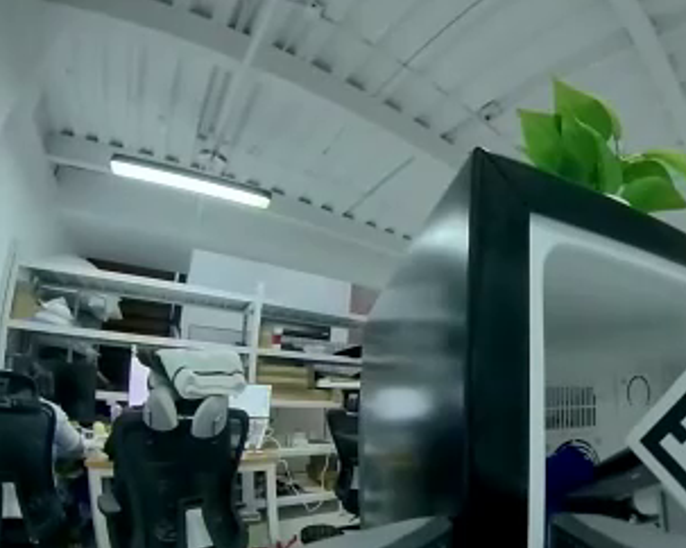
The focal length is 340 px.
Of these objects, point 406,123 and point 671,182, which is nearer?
point 671,182

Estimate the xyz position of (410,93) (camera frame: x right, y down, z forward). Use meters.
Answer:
(0.351, -1.152, 2.131)

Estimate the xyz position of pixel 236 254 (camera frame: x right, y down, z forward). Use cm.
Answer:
(-121.2, -23.0, 422.7)

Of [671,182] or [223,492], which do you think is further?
[223,492]

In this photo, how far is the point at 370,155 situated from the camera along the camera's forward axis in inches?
110.71

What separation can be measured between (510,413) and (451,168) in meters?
2.640

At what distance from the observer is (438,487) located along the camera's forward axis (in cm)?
10.5

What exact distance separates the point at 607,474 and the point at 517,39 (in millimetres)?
2066

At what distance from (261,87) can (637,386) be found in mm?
2614

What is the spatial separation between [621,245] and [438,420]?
0.104 m

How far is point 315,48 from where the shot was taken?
197.7cm

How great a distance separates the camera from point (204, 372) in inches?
49.28

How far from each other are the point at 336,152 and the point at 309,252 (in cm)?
152.1

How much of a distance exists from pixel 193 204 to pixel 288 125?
1526 mm

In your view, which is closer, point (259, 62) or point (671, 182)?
point (671, 182)

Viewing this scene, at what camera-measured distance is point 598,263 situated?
112 millimetres

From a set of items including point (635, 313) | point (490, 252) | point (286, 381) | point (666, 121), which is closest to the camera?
point (490, 252)

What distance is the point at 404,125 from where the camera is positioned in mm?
2313

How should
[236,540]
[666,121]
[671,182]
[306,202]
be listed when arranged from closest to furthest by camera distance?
[671,182], [236,540], [666,121], [306,202]

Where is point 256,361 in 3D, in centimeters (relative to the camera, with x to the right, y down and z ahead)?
(-75.9, 71.6, 305.9)

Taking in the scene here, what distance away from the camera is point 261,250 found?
163.94 inches

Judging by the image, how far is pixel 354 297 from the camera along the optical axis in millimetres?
4232

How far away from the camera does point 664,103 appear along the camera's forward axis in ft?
4.626
